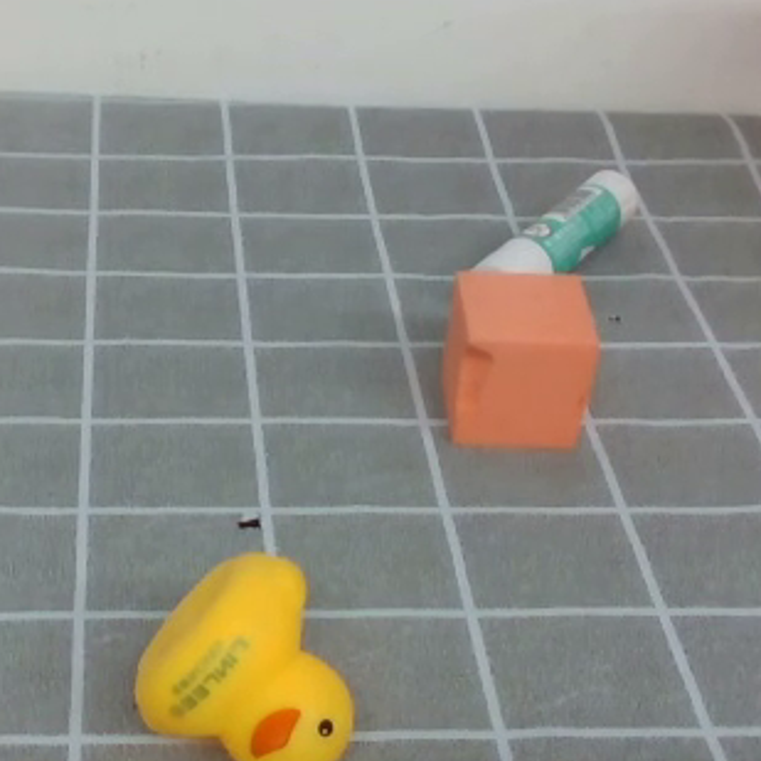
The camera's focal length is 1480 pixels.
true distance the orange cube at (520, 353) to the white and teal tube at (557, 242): 0.09 metres
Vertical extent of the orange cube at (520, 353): 0.04 metres
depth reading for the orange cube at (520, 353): 0.41 metres
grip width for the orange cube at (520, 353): 0.04 metres
